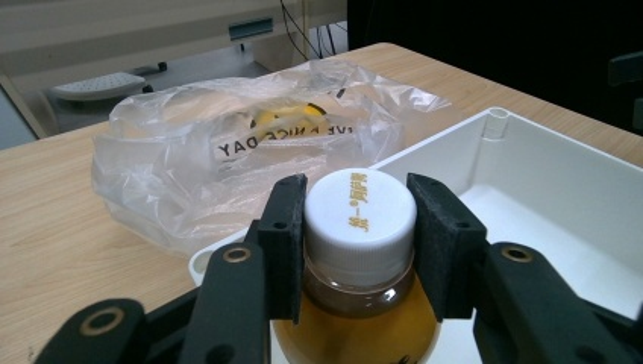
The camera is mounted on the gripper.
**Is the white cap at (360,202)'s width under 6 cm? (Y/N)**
Y

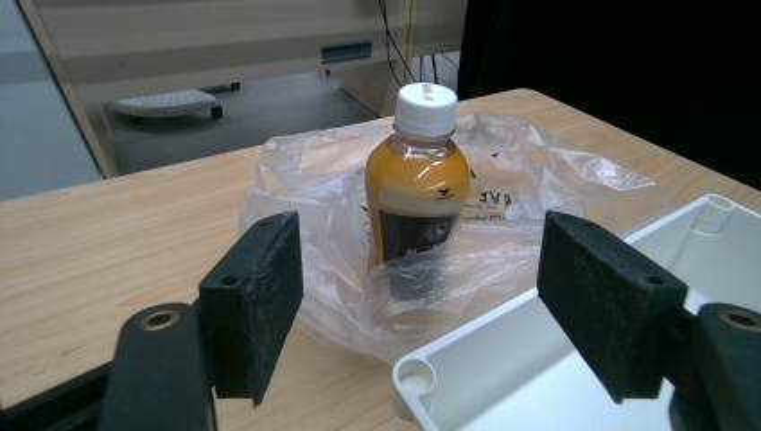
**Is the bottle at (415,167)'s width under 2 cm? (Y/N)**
N

